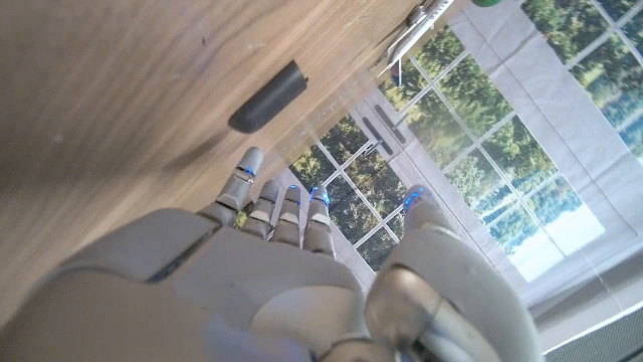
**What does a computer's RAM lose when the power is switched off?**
The data stored in it

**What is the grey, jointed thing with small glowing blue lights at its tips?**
It is your robotic hand, with fingers and a thumb.

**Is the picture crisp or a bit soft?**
A bit soft and hazy

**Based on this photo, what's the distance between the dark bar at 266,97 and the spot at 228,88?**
That's roughly 3.5 cm.

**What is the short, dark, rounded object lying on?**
It is lying on a wooden surface with visible grain.

